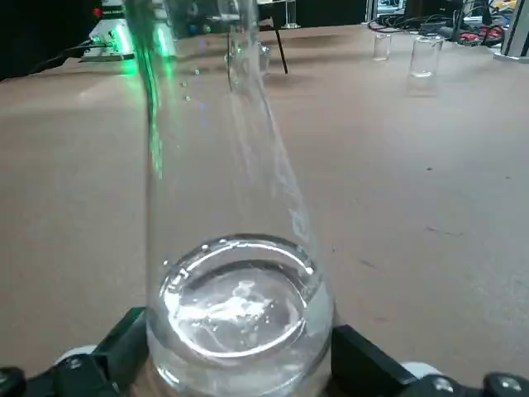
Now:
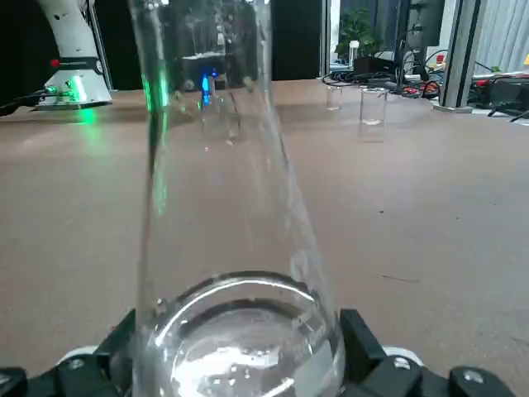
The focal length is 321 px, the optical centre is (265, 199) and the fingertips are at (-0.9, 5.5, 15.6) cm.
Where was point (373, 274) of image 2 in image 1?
[416, 227]
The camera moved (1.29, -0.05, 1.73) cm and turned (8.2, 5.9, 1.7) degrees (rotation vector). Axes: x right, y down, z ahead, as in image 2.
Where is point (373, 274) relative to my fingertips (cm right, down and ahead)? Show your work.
In image 1: (416, 227)
Lens distortion: small, but the shift is too small to rely on once the turn is undone
Depth by eye ~ 19.2 cm
Right of the camera = (x - centre x) * depth / focal length = (373 - 265) * 19.2 / 321 = 6.5 cm
Down from the camera = (y - centre y) * depth / focal length = (274 - 199) * 19.2 / 321 = 4.5 cm
Offset = (right, down, depth) - fingertips = (6.5, 4.5, 19.2) - (-0.9, 5.5, 15.6) = (7.4, -1.0, 3.6) cm
If I closed now, would that point be between the fingertips? no
